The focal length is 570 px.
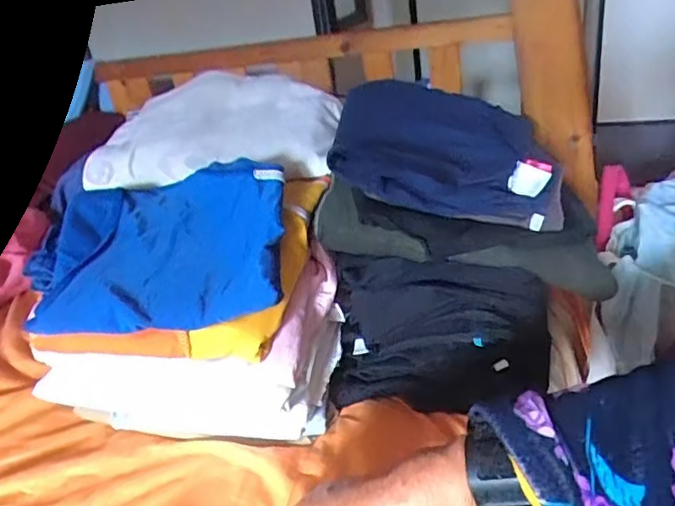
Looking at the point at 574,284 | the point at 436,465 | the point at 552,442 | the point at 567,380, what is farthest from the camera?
the point at 567,380

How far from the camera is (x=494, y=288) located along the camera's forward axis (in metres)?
0.495

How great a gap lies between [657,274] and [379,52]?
0.708m

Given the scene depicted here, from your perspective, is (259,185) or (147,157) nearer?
(259,185)

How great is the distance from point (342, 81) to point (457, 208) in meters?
0.879

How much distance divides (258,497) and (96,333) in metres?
0.188

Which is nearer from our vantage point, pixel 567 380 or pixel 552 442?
pixel 552 442

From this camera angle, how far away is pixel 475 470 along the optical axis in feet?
1.058

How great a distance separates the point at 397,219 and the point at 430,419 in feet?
0.616

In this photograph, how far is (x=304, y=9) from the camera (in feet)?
4.813

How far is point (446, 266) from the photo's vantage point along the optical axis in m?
0.495

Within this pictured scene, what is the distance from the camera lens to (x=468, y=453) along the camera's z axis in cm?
32.9

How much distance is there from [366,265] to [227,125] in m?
0.241

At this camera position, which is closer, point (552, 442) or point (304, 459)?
point (552, 442)

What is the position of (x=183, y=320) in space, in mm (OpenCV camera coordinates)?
(-122, 53, 448)

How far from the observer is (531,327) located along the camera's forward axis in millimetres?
500

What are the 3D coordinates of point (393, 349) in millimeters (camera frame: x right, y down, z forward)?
(52, 89, 524)

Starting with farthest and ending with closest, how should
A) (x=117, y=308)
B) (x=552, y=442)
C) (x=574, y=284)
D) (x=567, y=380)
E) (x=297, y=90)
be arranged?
1. (x=297, y=90)
2. (x=567, y=380)
3. (x=574, y=284)
4. (x=117, y=308)
5. (x=552, y=442)

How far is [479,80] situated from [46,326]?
163.4cm

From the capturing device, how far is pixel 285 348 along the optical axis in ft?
1.520

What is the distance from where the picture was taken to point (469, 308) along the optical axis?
49.6 centimetres

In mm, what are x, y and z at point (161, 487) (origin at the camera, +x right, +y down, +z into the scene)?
(-152, 204, 493)

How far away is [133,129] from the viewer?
0.651m
